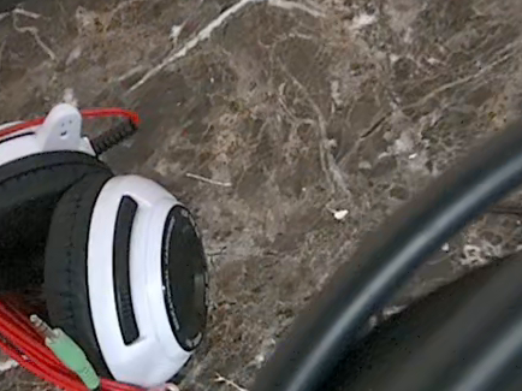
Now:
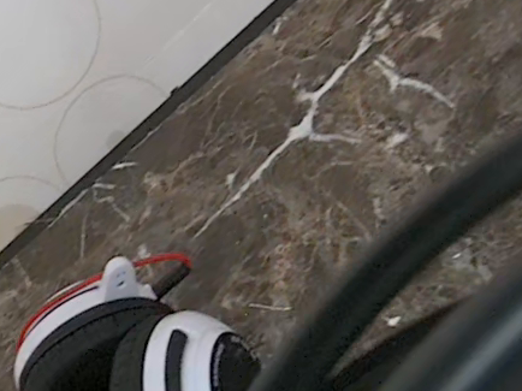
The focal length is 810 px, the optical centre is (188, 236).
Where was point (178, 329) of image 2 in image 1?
[128, 195]
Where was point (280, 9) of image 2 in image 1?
out of view
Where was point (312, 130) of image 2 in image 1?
out of view
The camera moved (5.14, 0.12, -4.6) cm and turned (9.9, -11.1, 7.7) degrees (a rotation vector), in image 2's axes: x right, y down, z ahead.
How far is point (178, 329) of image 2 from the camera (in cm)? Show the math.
In image 1: (128, 195)
Lens distortion: small, but non-square pixels can throw off triangulation
Estimated depth ~ 41.2 cm
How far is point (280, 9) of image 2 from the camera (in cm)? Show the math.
In image 1: out of view, so can't triangulate
Estimated depth ~ 62.3 cm
